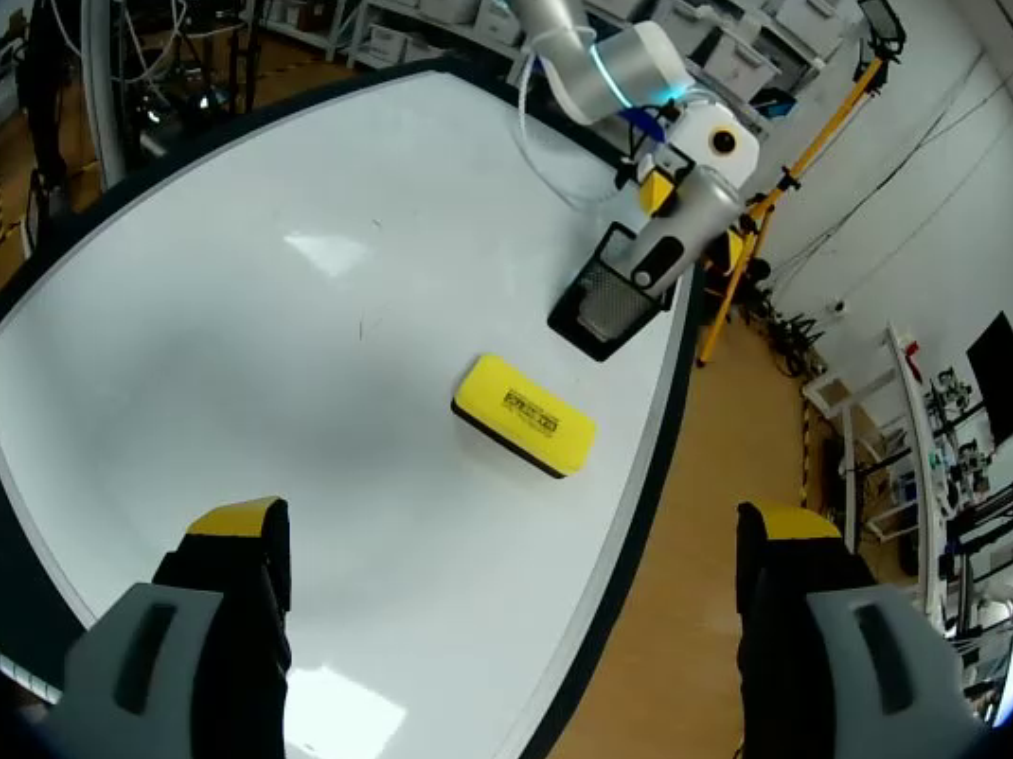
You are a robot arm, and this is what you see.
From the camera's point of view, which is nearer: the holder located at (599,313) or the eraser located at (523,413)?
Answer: The eraser.
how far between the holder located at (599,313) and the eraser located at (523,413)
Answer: Around 4.8 in.
